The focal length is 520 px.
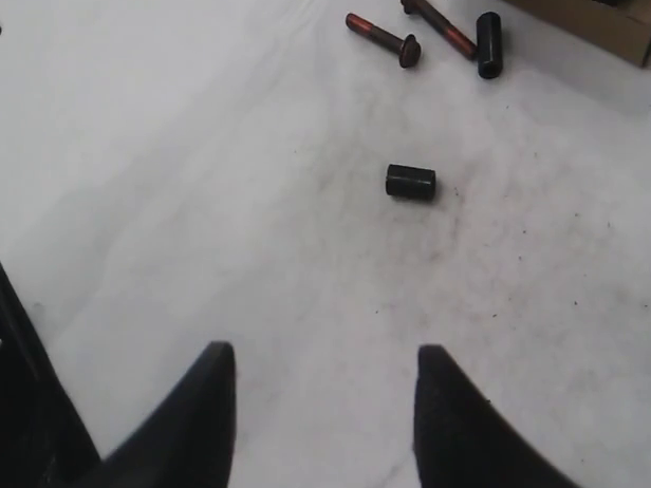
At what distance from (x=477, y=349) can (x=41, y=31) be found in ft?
1.562

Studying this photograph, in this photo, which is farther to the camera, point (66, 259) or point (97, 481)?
point (66, 259)

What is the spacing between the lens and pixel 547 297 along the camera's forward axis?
27.9 cm

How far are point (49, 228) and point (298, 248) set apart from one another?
0.225 meters

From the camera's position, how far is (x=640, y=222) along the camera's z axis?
0.270m

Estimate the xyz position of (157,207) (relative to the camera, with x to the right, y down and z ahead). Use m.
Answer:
(-0.126, -0.028, 0.395)

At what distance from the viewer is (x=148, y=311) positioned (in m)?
0.377

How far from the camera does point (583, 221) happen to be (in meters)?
0.283

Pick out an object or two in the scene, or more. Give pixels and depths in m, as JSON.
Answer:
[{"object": "loose sleeve", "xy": [411, 183], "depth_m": 0.312}]

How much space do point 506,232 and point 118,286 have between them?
27.6 cm

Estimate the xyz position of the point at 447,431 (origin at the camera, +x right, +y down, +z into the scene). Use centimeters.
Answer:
(2.0, 3.1, 8.8)

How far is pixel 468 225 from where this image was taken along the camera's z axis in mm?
308

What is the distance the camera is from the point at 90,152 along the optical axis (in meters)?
0.435

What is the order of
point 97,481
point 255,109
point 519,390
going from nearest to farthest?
point 97,481 → point 519,390 → point 255,109

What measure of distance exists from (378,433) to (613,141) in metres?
0.209

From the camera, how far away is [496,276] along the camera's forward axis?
0.966ft

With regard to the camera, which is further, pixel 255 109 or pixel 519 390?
pixel 255 109

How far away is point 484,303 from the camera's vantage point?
0.961 ft
